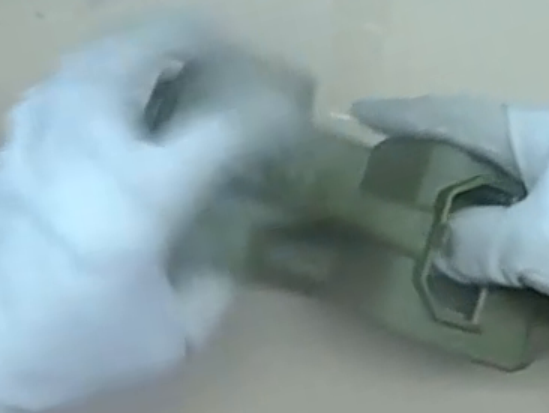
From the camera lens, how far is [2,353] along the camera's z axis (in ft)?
0.93

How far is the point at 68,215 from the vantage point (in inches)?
11.05

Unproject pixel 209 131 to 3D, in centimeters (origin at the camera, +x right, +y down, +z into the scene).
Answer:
(-2.2, -2.5, 29.2)

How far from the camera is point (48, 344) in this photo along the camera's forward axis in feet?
0.93

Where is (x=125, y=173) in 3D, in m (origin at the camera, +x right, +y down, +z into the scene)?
(-0.048, -0.011, 0.282)

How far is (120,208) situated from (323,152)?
12.1cm

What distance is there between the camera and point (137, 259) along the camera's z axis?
0.28 metres

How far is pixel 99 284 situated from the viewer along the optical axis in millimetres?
283

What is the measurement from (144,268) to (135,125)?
0.05 m

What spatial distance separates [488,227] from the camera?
12.72 inches

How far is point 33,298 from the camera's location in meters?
0.28

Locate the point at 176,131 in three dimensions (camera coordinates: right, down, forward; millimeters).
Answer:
(-32, -25, 289)

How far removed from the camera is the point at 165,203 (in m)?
0.29

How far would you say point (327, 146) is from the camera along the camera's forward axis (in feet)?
1.24

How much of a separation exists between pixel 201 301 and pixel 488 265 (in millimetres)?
104
